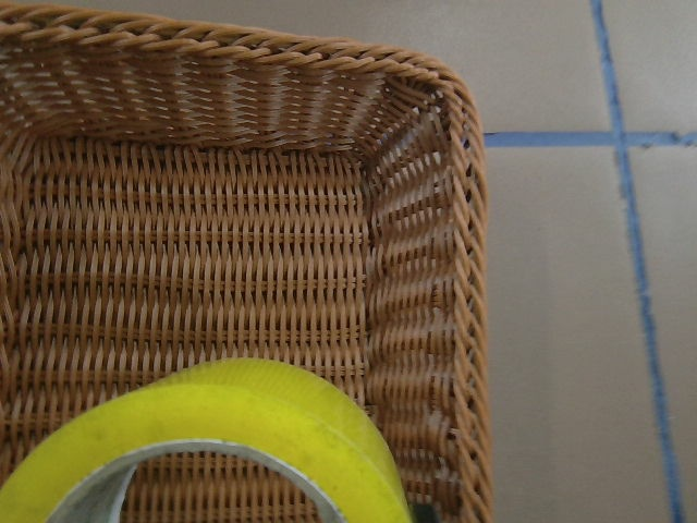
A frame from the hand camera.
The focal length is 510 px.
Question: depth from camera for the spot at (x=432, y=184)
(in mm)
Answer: 246

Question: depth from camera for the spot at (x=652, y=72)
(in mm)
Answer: 348

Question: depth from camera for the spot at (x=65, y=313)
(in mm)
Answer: 245

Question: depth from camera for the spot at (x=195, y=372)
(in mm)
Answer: 144

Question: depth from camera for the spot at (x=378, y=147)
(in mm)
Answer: 271

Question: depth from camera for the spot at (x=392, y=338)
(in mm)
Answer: 255

